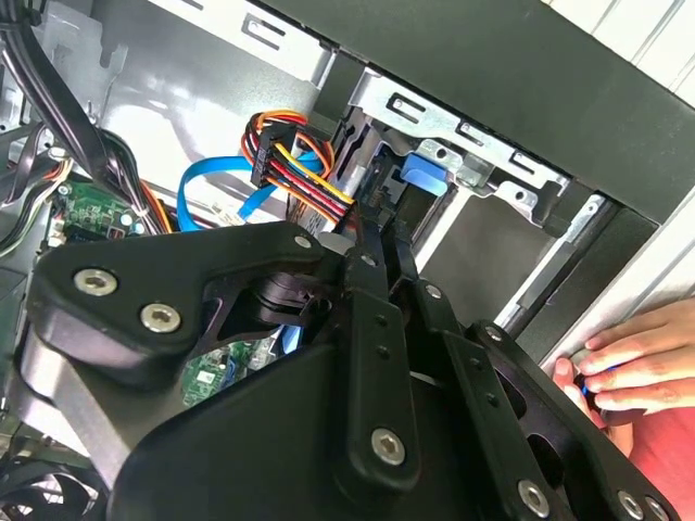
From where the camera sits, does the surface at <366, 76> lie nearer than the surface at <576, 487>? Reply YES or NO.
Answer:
NO
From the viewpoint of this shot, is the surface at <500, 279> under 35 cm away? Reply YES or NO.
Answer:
YES
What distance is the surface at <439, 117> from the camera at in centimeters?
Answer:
13.6 cm
